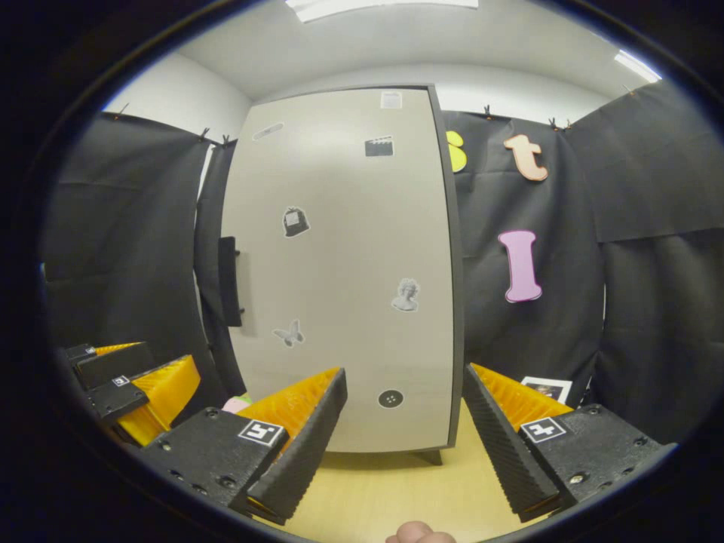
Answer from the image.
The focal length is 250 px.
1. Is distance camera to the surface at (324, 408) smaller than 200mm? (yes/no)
Yes
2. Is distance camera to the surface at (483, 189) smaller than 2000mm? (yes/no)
Yes
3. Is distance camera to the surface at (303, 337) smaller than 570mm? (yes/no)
Yes
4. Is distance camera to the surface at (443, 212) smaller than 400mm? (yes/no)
Yes
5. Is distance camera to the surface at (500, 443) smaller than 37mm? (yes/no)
No
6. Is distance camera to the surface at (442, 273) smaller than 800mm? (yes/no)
Yes
